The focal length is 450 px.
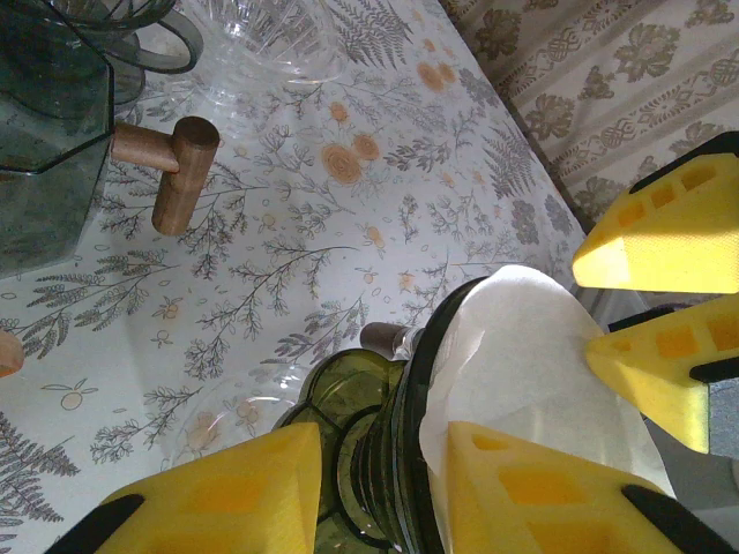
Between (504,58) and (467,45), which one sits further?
(504,58)

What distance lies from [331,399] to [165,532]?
0.111m

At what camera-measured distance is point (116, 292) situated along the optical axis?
0.241 m

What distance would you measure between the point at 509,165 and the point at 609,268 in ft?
1.395

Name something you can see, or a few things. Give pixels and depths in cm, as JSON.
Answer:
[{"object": "green dripper", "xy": [348, 405], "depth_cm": 17.1}, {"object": "filter", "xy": [530, 358], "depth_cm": 14.7}]

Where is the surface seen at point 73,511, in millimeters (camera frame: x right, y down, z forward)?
(-135, 105, 199)

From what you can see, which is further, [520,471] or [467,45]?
[467,45]

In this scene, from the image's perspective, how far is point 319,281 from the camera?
12.82 inches

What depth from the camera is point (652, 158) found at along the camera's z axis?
0.597 metres

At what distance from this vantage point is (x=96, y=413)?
0.217m

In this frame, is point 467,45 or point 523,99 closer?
point 467,45

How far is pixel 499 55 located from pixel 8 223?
65.7 centimetres

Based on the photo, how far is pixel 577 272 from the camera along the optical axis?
0.178m

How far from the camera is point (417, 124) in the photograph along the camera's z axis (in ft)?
1.550

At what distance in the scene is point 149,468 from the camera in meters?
0.223

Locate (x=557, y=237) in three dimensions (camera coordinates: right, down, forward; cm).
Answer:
(23.7, -5.2, 57.9)

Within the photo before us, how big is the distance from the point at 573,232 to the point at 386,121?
325 millimetres

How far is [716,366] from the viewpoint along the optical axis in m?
0.113
